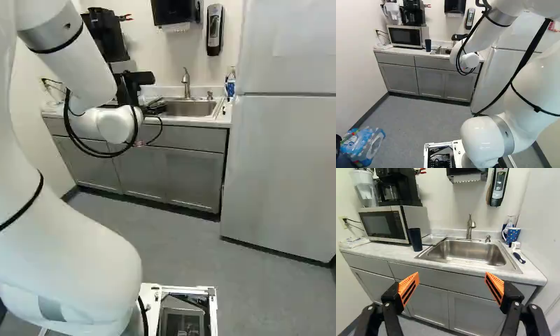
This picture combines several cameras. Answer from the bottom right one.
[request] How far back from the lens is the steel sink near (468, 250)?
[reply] 86.8cm
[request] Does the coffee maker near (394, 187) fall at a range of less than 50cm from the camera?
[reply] No
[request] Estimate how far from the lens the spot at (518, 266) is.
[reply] 45.8cm
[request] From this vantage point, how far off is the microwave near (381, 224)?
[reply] 70.5cm
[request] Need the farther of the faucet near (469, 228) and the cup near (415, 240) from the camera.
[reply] The faucet
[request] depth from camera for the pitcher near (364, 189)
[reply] 64.5cm
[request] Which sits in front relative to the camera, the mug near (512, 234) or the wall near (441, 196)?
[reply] The mug
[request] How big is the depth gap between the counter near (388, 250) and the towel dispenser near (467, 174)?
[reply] 9.2cm
